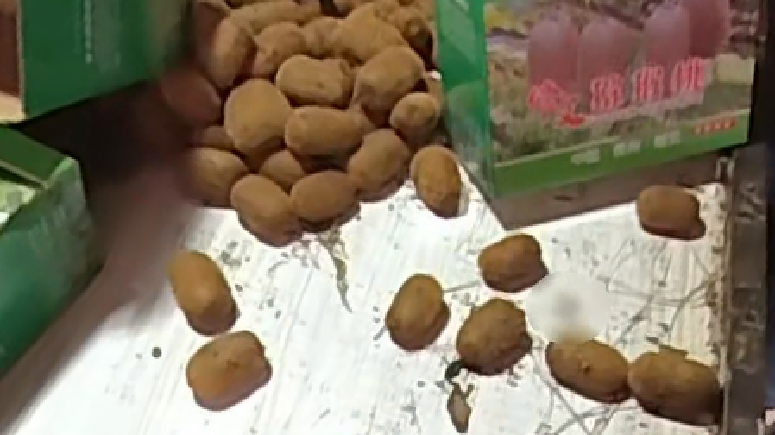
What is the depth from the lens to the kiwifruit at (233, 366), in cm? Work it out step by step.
Edge pixels: (188, 387), (265, 348)
True size across the line of sight ≈ 6.3 cm
Size in pixels = √((265 − 188)² + (387 − 348)²) = 86 px
Focal length ≈ 1010 px
Depth = focal length × true size / size in pixels = 1010 × 6.3 / 86 = 74.0 cm
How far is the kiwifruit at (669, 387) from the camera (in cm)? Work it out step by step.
Edge pixels: (628, 387), (722, 387)
True size across the line of sight ≈ 6.9 cm
Size in pixels = 722 − 628 = 94 px
Depth = focal length × true size / size in pixels = 1010 × 6.9 / 94 = 74.1 cm
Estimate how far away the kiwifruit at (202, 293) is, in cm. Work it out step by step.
Edge pixels: (180, 251), (223, 333)
True size across the line of sight ≈ 7.2 cm
Size in pixels = √((223 − 180)² + (333 − 251)²) = 93 px
Depth = focal length × true size / size in pixels = 1010 × 7.2 / 93 = 78.2 cm
